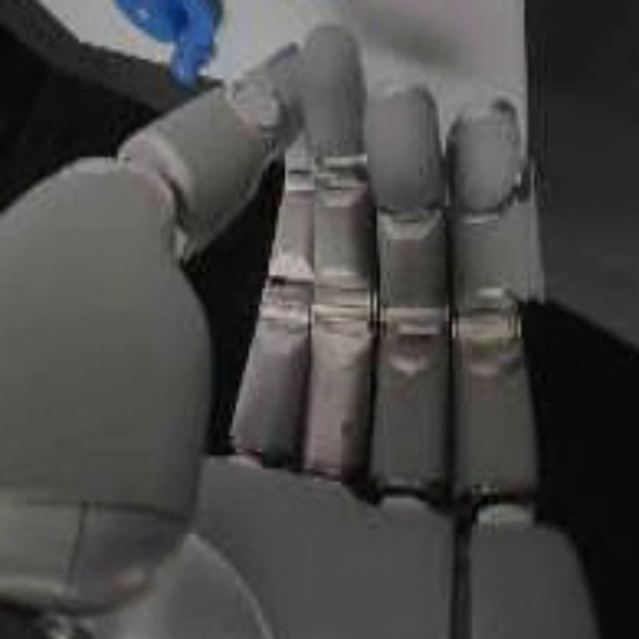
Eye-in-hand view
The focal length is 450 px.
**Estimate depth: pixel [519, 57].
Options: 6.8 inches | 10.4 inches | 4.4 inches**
4.4 inches

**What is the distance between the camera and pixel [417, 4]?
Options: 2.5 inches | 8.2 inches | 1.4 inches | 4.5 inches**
4.5 inches

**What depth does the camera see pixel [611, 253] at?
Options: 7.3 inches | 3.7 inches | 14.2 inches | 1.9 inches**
7.3 inches

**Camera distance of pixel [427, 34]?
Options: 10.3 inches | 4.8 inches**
4.8 inches

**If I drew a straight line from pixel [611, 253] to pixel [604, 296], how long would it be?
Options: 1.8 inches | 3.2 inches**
1.8 inches

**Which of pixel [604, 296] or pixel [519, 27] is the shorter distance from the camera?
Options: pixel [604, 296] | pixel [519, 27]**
pixel [519, 27]

